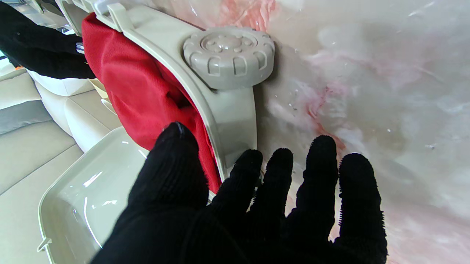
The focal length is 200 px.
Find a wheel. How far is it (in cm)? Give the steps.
Pixel: (228, 56)
Opposite edges: (183, 58), (274, 58)
Apparent span = 274 - 183 = 91 px
Real span ≈ 5.6 cm
Distance from the camera = focal length · real span / apparent span = 200 · 5.6 / 91 = 12.3 cm
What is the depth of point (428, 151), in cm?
10.8
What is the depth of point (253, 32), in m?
0.13
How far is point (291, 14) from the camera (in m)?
0.12
